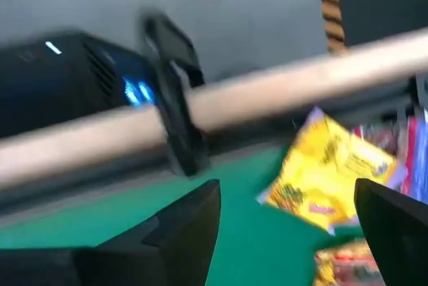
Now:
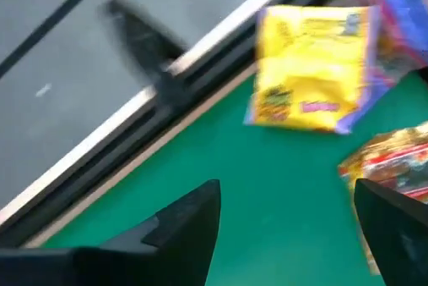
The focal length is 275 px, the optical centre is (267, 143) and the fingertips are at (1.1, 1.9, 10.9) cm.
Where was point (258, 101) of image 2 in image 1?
[275, 189]
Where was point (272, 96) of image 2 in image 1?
[288, 190]
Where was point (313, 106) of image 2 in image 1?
[317, 209]
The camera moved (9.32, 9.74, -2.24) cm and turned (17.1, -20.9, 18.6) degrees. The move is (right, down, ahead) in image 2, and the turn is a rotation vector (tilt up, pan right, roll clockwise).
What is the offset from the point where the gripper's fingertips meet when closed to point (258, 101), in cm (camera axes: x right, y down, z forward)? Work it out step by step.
Same point in image 1: (275, 189)
Lens distortion: small
With the camera's turn undone = (275, 189) rotated by (-17.1, 20.9, -18.6) degrees = (420, 265)
Disparity in y = 265 - 101 = 164 px
Pixels from centre = 265 - 143 = 122 px
Depth = (focal length · move down - pixels from centre · move ahead) / disparity = (275 · 9.74 - 122 · (-2.24)) / 164 = (2678.5 - (-273.28)) / 164 = 2951.78 / 164 = 18.0 cm
Right of the camera = (x - centre x) · depth / focal length = (258 - 267) · 18.0 / 275 = -0.6 cm
Down from the camera = (y - centre y) · depth / focal length = (101 - 143) · 18.0 / 275 = -2.7 cm
Offset = (right, down, depth) - fingertips = (-0.6, -2.7, 18.0) - (1.1, 1.9, 10.9) = (-1.7, -4.6, 7.1) cm
Would closing now pinch that exact spot? no
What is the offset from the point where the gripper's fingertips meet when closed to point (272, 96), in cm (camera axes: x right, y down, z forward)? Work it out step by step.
Same point in image 1: (288, 190)
Lens distortion: small
With the camera's turn undone = (288, 190) rotated by (-17.1, 20.9, -18.6) degrees = (438, 262)
Disparity in x = 438 - 272 = 166 px
Pixels from centre = 438 - 267 = 171 px
Depth = (focal length · move right - pixels from centre · move ahead) / disparity = (275 · 9.32 - 171 · (-2.24)) / 166 = (2563 - (-383.04)) / 166 = 2946.04 / 166 = 17.7 cm
Right of the camera = (x - centre x) · depth / focal length = (272 - 267) · 17.7 / 275 = 0.3 cm
Down from the camera = (y - centre y) · depth / focal length = (96 - 143) · 17.7 / 275 = -3.0 cm
Offset = (right, down, depth) - fingertips = (0.3, -3.0, 17.7) - (1.1, 1.9, 10.9) = (-0.8, -4.9, 6.8) cm
Would closing now pinch that exact spot? no
